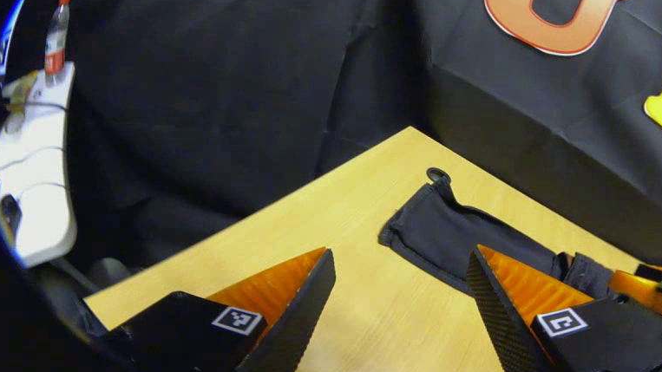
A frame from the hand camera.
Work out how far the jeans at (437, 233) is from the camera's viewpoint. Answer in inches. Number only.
15.0
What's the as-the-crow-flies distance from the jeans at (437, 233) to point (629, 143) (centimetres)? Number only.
48.6
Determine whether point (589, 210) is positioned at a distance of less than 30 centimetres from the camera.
no
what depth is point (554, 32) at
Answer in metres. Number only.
0.326
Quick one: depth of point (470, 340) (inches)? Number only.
10.0
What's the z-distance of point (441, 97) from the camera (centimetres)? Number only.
54.9
